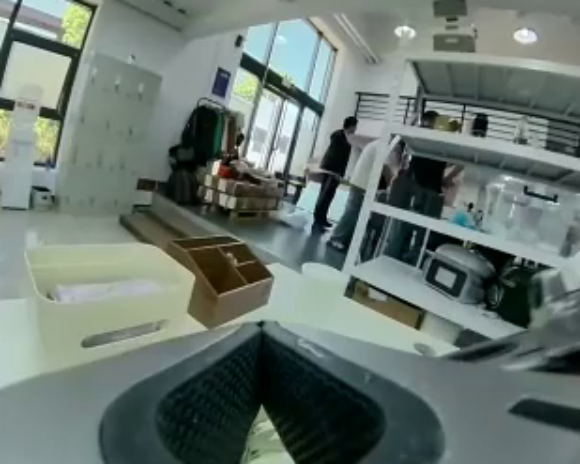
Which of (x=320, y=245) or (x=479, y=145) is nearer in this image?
(x=479, y=145)

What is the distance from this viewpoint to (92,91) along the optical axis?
227.3cm

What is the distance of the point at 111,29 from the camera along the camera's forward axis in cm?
242.0

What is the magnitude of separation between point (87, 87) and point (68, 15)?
3.806 ft

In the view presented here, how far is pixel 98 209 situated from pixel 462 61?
3486 millimetres

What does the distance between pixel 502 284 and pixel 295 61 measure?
560.2 centimetres

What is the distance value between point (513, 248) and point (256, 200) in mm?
2902

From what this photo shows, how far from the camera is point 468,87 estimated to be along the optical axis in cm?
145.2

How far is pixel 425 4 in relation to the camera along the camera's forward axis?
5.303 feet

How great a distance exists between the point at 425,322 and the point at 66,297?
1523 mm

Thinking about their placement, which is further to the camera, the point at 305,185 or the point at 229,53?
the point at 305,185

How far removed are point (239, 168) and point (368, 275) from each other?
263.2 centimetres

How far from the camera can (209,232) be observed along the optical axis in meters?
2.86

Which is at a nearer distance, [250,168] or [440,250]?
[440,250]

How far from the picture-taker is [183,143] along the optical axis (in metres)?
3.52

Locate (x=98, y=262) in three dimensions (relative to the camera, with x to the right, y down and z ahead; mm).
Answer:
(-257, 48, 336)

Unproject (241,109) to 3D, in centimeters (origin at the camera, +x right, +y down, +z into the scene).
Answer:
(-83.4, -214.1, 460.9)

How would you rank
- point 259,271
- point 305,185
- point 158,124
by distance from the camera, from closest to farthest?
point 259,271 < point 158,124 < point 305,185

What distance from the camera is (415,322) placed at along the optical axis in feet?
4.59

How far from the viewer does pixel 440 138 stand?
4.062 feet

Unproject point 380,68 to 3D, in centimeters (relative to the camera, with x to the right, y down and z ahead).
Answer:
(249.1, -422.4, 664.2)

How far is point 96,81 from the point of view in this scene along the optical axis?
226.3cm

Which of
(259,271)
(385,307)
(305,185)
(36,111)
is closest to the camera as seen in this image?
(259,271)
